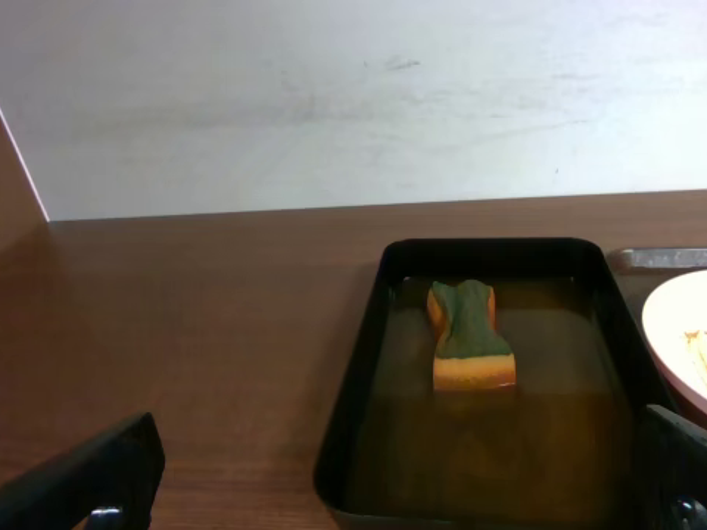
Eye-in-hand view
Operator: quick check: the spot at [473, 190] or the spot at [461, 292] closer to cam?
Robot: the spot at [461, 292]
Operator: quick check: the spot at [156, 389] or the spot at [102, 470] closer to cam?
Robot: the spot at [102, 470]
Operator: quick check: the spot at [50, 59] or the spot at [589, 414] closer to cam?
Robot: the spot at [589, 414]
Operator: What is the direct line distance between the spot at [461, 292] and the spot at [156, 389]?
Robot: 24.8 cm
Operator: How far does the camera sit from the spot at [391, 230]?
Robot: 55.8 cm
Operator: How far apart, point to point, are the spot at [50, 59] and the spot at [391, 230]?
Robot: 46.1 cm
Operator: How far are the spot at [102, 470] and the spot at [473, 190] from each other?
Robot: 57.8 cm
